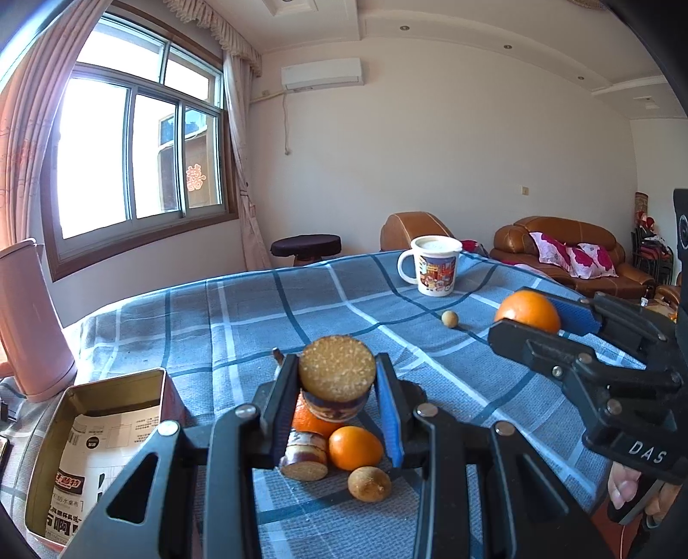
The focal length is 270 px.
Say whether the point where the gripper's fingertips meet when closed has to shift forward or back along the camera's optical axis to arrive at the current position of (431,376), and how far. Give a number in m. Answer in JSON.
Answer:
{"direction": "forward", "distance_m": 0.131}

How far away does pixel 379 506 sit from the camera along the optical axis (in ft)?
0.440

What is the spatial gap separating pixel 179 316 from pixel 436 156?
2.565m

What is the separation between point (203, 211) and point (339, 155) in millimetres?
1366

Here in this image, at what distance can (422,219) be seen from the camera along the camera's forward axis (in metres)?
1.457

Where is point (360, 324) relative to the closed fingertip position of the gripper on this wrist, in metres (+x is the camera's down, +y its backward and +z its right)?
(0.010, -0.261, 0.036)

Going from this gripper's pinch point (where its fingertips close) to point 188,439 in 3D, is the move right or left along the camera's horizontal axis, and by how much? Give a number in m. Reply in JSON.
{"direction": "left", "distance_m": 0.047}

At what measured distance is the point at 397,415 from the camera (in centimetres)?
7.6

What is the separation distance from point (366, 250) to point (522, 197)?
185.2 centimetres

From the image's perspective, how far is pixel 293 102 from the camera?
6.928ft

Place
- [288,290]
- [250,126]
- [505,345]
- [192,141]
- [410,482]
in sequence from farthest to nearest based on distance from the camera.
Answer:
1. [250,126]
2. [192,141]
3. [288,290]
4. [410,482]
5. [505,345]

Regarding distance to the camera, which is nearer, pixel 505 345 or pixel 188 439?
pixel 188 439

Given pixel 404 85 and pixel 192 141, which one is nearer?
pixel 192 141

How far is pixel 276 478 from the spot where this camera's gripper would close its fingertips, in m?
0.117

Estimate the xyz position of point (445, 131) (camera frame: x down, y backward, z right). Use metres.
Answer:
(-1.591, -2.058, 1.065)

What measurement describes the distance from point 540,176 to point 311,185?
2539 millimetres

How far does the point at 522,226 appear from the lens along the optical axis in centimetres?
208.0

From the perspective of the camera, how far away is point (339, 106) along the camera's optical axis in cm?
209.5

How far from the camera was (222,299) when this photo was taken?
42.4cm

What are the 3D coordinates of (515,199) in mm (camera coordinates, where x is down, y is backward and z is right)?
(-1007, -2183, 1895)

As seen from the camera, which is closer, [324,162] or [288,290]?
[288,290]

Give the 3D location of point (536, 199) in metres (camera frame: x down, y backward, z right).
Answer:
(-1.043, -2.137, 2.208)

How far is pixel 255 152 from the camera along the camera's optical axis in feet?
7.631

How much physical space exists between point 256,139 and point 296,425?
2.801m

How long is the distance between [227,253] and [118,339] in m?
1.944

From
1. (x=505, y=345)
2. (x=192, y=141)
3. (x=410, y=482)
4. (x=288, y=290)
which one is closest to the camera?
(x=505, y=345)

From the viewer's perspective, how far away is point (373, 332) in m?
0.364
